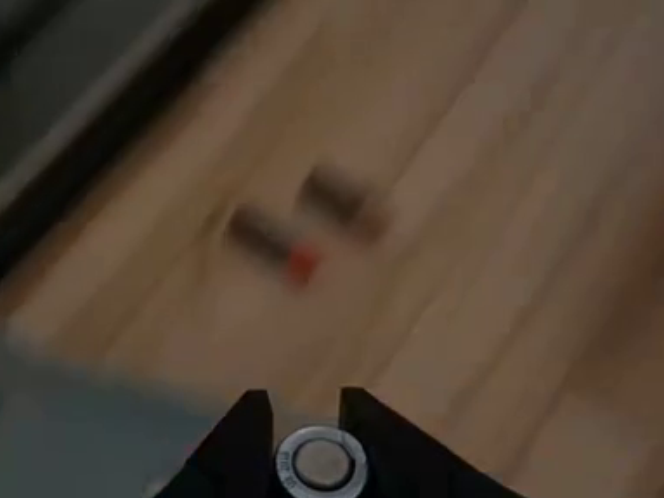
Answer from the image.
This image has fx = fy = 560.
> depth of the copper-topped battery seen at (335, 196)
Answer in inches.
It's about 11.5 in away.
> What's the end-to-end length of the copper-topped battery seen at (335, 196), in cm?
About 4.8 cm.
